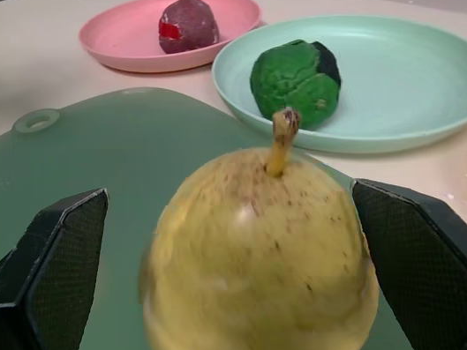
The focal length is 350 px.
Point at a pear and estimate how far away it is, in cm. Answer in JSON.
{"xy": [261, 256], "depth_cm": 7.5}
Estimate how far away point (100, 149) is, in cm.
24.1
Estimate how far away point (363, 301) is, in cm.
8.3
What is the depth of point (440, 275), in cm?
6.4
